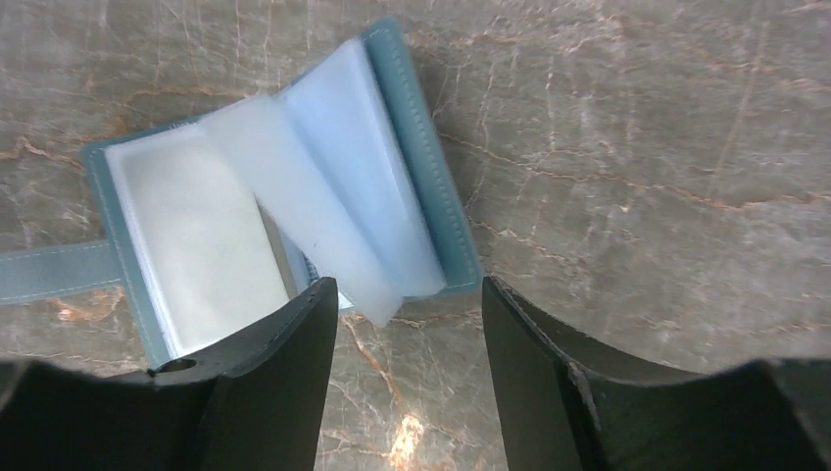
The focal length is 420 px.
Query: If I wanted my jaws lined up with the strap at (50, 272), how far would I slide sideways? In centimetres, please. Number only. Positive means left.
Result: +14.9
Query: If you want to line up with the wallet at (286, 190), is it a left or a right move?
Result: left
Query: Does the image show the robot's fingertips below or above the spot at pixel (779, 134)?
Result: below
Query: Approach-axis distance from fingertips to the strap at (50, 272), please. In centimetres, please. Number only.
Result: 1.7
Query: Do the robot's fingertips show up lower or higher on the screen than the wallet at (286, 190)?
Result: lower
